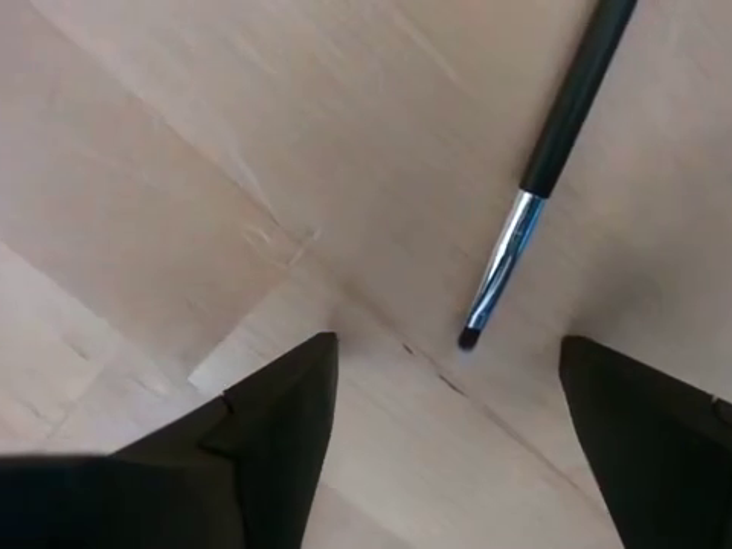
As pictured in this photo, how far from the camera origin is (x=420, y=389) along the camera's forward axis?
0.373 feet

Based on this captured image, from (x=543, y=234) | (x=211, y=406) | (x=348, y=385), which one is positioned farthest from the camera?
(x=348, y=385)

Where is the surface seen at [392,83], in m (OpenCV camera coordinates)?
(0.005, -0.034, 0.088)

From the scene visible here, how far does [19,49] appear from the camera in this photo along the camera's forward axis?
96mm

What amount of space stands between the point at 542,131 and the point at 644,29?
23mm

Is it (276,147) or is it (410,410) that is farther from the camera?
(410,410)

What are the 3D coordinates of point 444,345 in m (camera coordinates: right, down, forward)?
(0.018, 0.016, 0.108)

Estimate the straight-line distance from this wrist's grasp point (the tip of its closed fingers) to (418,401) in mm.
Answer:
16

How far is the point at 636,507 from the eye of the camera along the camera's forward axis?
76 millimetres

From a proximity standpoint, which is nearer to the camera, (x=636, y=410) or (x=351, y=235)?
(x=636, y=410)

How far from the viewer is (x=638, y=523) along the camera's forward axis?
7.5 centimetres

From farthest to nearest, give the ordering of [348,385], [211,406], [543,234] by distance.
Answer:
1. [348,385]
2. [543,234]
3. [211,406]

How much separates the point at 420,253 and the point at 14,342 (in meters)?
0.099

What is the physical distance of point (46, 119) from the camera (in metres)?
0.100

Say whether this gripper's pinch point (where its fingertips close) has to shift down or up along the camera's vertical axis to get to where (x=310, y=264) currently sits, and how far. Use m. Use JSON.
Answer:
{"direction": "up", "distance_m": 0.020}

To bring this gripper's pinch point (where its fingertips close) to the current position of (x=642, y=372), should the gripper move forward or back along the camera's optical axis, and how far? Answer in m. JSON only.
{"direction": "back", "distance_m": 0.028}

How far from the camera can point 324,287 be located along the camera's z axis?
10.7cm

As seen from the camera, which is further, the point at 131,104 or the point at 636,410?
the point at 131,104

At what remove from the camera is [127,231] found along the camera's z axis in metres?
0.108

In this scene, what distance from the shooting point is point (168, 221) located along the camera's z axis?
0.106m

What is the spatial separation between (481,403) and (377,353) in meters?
0.027

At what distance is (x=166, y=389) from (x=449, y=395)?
0.068 metres

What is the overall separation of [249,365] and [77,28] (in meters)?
0.074

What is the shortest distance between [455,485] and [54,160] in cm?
11.6

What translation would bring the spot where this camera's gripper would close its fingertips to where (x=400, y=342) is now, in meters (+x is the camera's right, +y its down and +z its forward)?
(-0.013, -0.003, 0.002)

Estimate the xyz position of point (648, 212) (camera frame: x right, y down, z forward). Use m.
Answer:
(0.054, -0.012, 0.090)

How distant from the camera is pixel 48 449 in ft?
0.449
